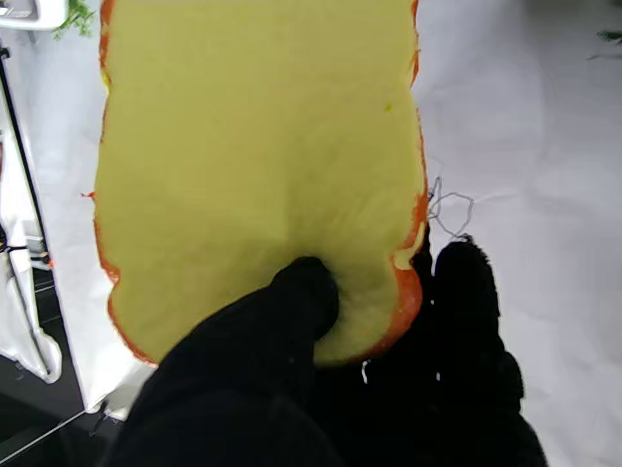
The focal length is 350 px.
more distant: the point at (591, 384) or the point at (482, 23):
point at (482, 23)
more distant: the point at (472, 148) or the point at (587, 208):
point at (472, 148)
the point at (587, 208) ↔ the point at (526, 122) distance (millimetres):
159
